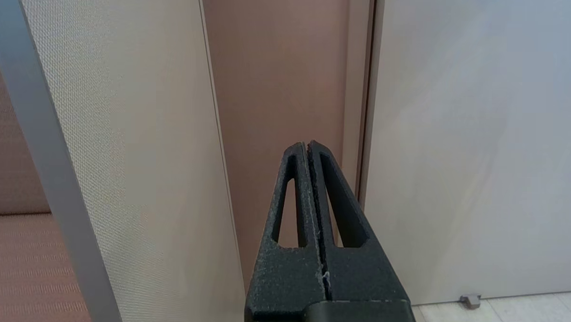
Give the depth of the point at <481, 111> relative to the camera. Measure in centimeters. Approximately 58.1 centimeters.
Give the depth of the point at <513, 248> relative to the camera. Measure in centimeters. Approximately 75.1 centimeters.
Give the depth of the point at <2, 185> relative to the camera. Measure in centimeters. Approximately 62.3 centimeters.
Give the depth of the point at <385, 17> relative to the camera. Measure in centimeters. Approximately 50.0 centimeters.
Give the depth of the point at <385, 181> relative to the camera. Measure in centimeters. Approximately 64.7 centimeters.
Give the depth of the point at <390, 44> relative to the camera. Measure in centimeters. Approximately 51.9 centimeters.
